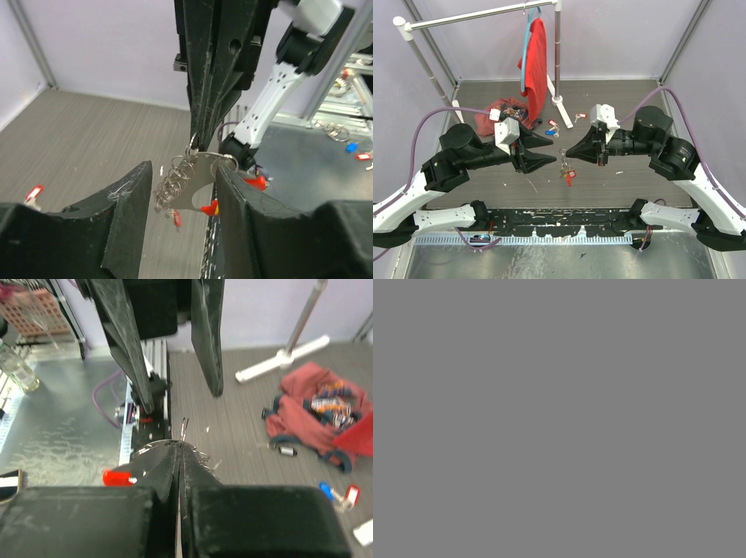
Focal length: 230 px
<question>At what distance from the camera does the flat silver plate seen at <196, 181> appear?</question>
<answer>I'd say 18 cm.</answer>
<question>Tell me the distance from the viewpoint to the surface at <220, 117>.</question>
<answer>It's 20 cm away.</answer>
<question>Judging by depth only, is the surface at <270, 258> nearer to the viewer than the surface at <88, 117>? Yes or no?</question>
<answer>Yes.</answer>
<question>Please compute the straight-line distance between the surface at <32, 89> and the surface at <207, 221>.</question>
<answer>It comes to 80 cm.</answer>
<question>Looking from the camera, how much further away is the surface at <32, 89> than the surface at <126, 160>?</question>
<answer>18 cm.</answer>
<question>Could you work out the distance between the flat silver plate seen at <196, 181> and the surface at <126, 160>?</question>
<answer>53 cm or so.</answer>
<question>Give me the depth of the surface at <69, 106>.</question>
<answer>83 cm or so.</answer>
